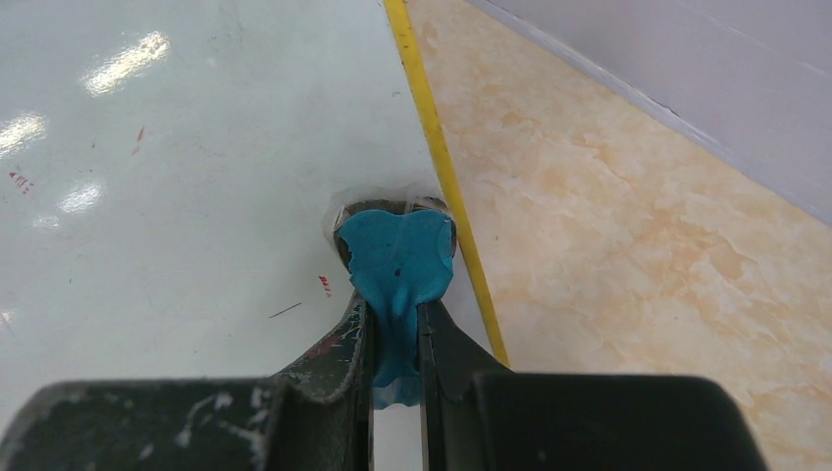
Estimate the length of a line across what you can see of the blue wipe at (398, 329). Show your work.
Real span: about 5.2 cm
Opposite edges: (394, 214), (401, 402)
Apparent span = sqrt((401 - 394)^2 + (402 - 214)^2) = 188 px
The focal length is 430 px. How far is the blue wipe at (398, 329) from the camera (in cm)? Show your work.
Depth = focal length * real span / apparent span = 430 * 5.2 / 188 = 11.9 cm
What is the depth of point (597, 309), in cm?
30.1
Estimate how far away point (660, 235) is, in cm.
32.3
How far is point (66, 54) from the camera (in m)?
0.10
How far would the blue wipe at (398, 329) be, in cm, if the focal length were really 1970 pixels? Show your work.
Depth = focal length * real span / apparent span = 1970 * 5.2 / 188 = 54.5 cm
